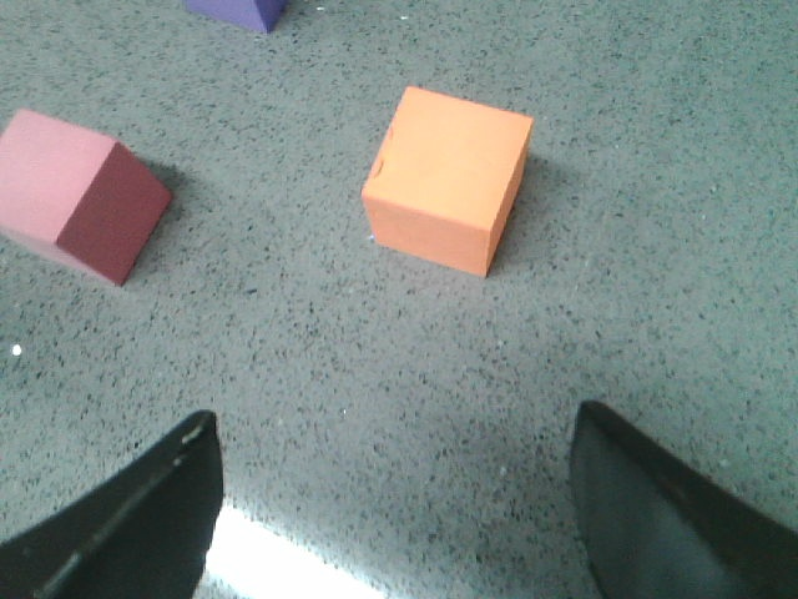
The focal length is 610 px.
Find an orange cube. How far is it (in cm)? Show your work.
Pixel: (447, 171)
Edge pixels: (419, 257), (468, 101)
Size in pixels = sqrt((468 - 419)^2 + (257 - 101)^2) = 164 px
Real size: about 8.0 cm
Depth = focal length * real size / size in pixels = 610 * 8.0 / 164 = 29.8 cm
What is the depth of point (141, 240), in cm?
33.6
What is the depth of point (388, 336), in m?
0.312
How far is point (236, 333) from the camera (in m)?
0.320
